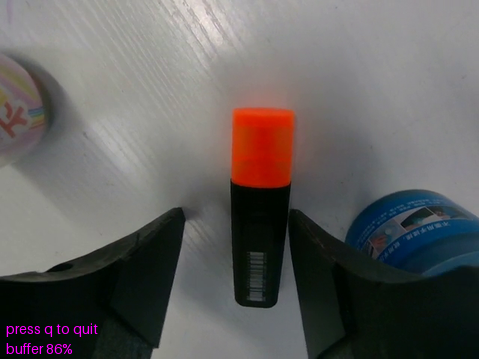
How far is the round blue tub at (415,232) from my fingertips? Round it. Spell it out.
Eight centimetres.
